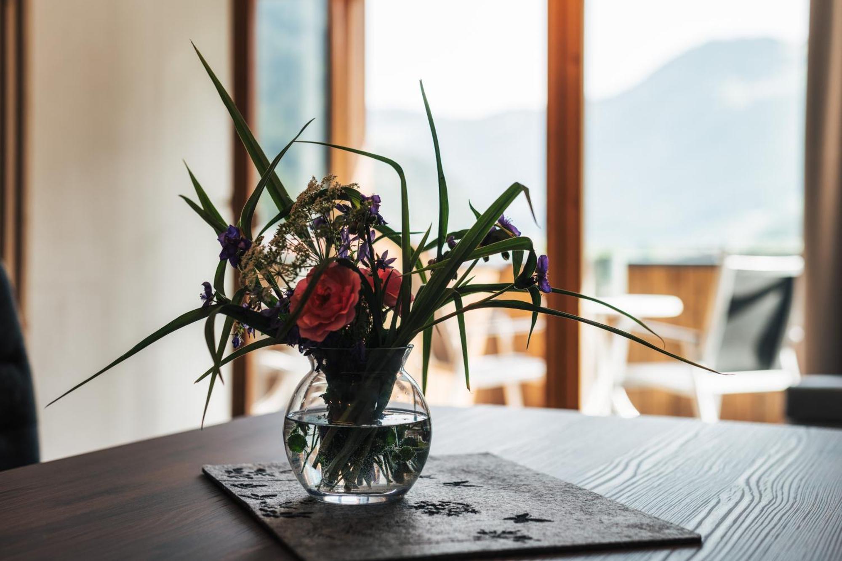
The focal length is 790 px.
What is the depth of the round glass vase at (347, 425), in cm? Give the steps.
Edge pixels: (353, 349), (352, 505)
Real size ≈ 15.8 cm
Apparent size = sqrt((353 - 352)^2 + (505 - 349)^2) = 156 px
Distance = focal length * real size / apparent size = 790 * 15.8 / 156 = 80.0 cm
